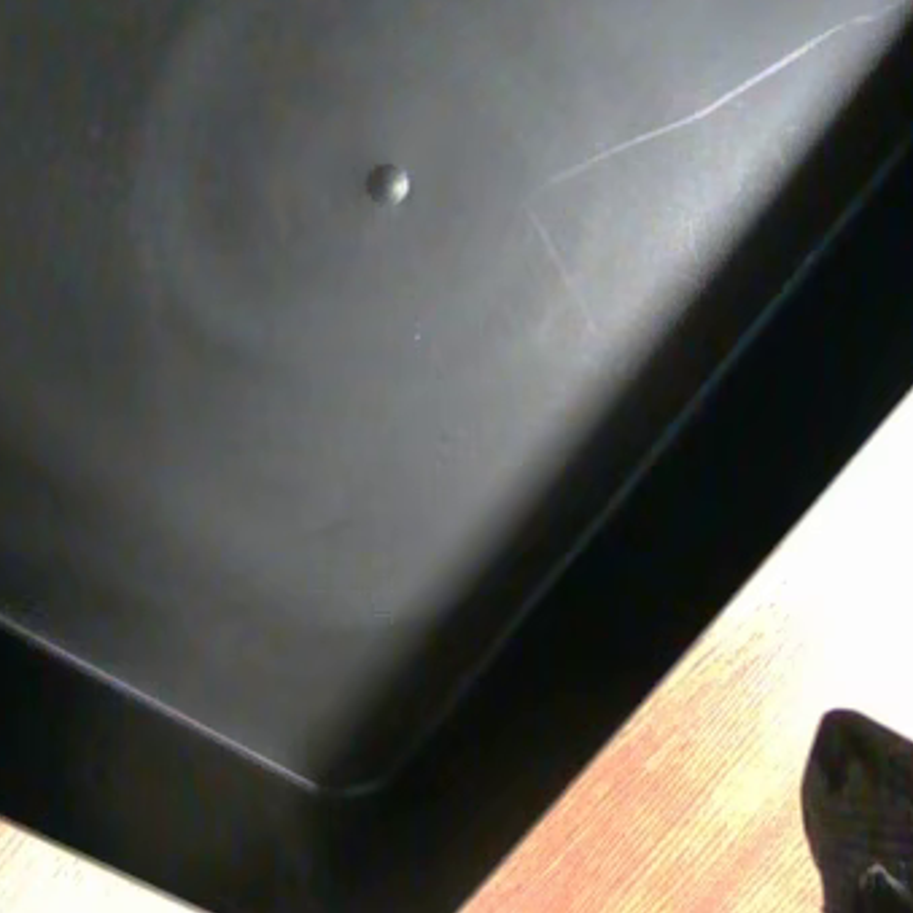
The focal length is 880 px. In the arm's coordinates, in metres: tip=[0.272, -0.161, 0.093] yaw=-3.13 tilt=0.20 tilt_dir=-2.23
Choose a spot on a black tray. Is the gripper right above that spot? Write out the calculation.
Black tray: at (227, 340)
Spot straight below the gripper: (329, 468)
Offset right in the picture ≈ -0.021 m
Offset up in the picture ≈ 0.028 m
Picture right, in the arm's axes = (cos(yaw), sin(yaw)) = (cos(-3.13), sin(-3.13)) = (-1.000, -0.012)
Picture up, in the arm's axes = (-sin(yaw), cos(yaw)) = (0.012, -1.000)
Move = offset right × picture right + offset up × picture up = -0.021 × (-1.000, -0.012) + 0.028 × (0.012, -1.000) = (0.021, -0.028) m
Goal = tip + move = (0.272, -0.161) + (0.021, -0.028) = (0.293, -0.189) m
Distance to move = √(0.021² + (-0.028)²) = 0.035 m
Lined up (within 0.02 m)? 0.035 ≥ 0.02, so no
